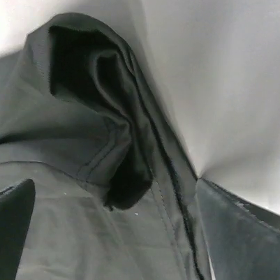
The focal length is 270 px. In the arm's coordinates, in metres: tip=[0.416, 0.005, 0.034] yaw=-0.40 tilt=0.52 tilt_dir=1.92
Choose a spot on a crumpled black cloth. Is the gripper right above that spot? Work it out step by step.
Crumpled black cloth: pixel (95, 89)
Spot straight below the gripper: (118, 179)
Gap right in the picture ≈ -0.013 m
Gap up in the picture ≈ 0.049 m
Picture right, in the arm's axes = (cos(yaw), sin(yaw)) = (cos(-0.40), sin(-0.40)) = (0.921, -0.389)
Picture up, in the arm's axes = (-sin(yaw), cos(yaw)) = (0.389, 0.921)
Move = gap right × picture right + gap up × picture up = -0.013 × (0.921, -0.389) + 0.049 × (0.389, 0.921) = (0.007, 0.050) m
Goal = tip + move = (0.416, 0.005) + (0.007, 0.050) = (0.423, 0.055) m
Length of the move = √(0.007² + 0.050²) = 0.050 m
Lined up (within 0.02 m)? 0.050 ≥ 0.02, so no
